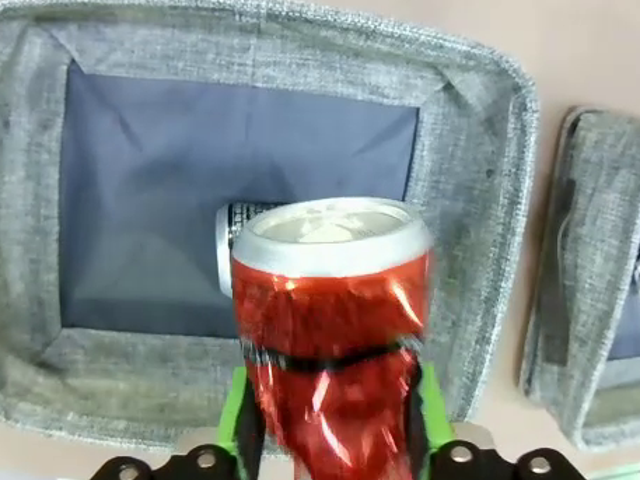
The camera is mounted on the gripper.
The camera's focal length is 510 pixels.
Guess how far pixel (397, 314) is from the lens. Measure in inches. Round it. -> around 5 inches
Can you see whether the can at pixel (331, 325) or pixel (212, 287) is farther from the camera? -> pixel (212, 287)
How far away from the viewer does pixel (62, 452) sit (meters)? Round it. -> around 0.32 meters
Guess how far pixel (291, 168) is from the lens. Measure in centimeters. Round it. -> around 29 centimeters
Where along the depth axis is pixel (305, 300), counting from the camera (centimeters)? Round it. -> around 11 centimeters
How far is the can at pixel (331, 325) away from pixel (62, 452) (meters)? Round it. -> around 0.32 meters
